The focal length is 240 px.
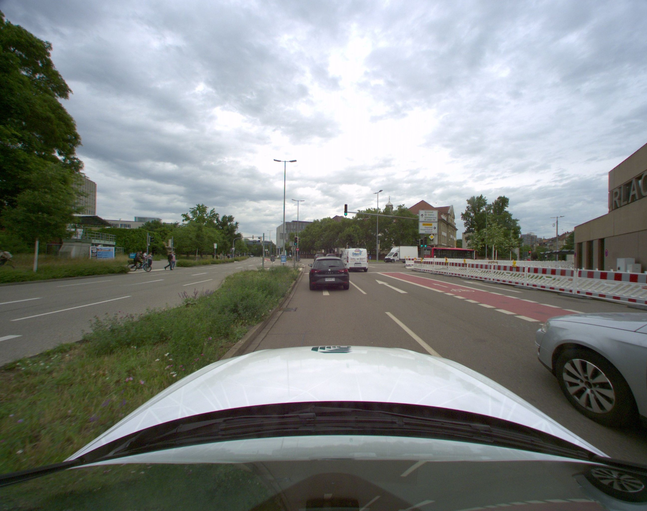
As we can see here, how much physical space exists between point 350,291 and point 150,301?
22.7ft

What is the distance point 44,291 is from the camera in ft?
34.3

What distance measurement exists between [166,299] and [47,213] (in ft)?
43.0

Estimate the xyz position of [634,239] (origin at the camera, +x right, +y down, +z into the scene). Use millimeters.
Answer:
(18001, -858, 14234)

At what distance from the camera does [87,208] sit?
15.2m

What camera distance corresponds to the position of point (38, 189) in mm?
16088

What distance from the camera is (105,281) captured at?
14517 mm

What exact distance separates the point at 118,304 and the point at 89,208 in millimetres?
12445

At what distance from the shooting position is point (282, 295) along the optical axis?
24.3 ft

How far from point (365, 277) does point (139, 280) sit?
1407 cm

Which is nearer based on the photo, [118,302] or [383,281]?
[118,302]

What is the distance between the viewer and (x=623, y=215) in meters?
15.5

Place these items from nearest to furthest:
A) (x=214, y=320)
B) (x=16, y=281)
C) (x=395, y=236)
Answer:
(x=214, y=320)
(x=16, y=281)
(x=395, y=236)

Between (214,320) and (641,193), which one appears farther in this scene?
(641,193)

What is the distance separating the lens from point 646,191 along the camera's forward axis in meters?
13.2

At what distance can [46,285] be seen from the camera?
41.5 feet

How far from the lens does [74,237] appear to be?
15002 mm

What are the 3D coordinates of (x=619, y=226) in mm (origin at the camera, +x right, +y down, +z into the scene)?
(19230, -1778, 15962)

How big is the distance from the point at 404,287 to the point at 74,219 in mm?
19935

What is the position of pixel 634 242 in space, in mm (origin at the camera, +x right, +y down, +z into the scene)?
(17990, -649, 14229)

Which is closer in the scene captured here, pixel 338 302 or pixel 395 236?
pixel 338 302

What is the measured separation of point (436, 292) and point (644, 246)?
1351cm

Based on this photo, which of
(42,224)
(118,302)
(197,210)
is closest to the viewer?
(118,302)
